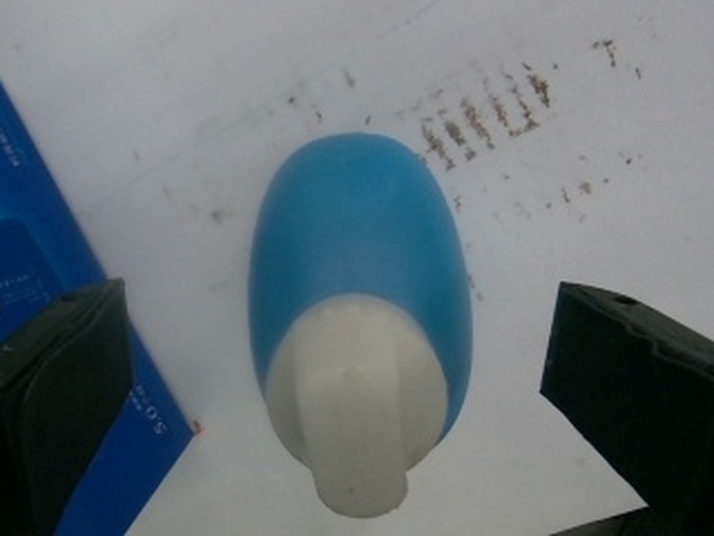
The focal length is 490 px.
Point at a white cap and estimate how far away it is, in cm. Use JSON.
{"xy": [355, 387], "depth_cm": 7.9}
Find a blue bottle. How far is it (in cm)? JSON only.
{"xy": [358, 282], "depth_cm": 9.7}
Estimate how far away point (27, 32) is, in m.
0.273
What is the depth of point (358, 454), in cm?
7.7
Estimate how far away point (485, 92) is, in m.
0.244
